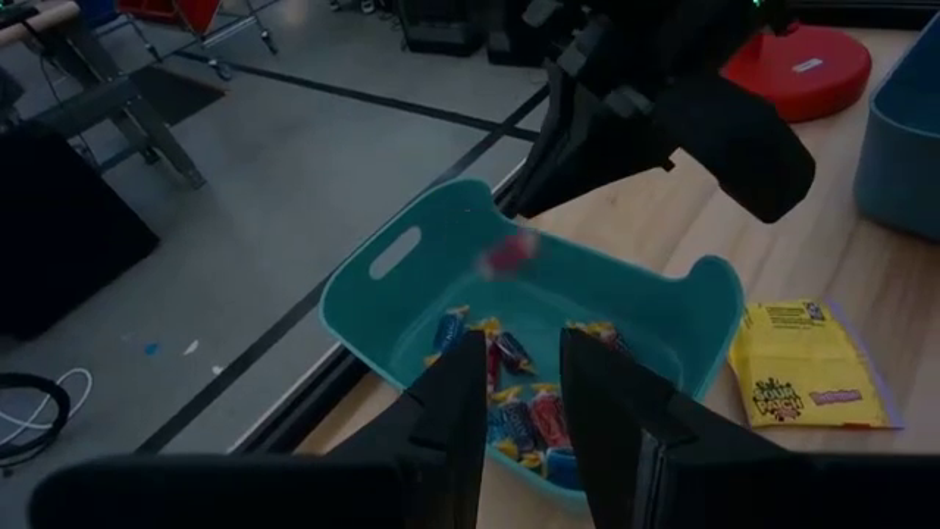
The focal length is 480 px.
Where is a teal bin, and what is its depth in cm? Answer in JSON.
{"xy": [406, 278], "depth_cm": 32.0}
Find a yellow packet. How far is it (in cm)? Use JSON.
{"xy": [811, 384], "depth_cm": 25.2}
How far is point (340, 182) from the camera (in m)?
2.049
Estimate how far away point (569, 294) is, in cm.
32.4
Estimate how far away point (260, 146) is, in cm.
244.8
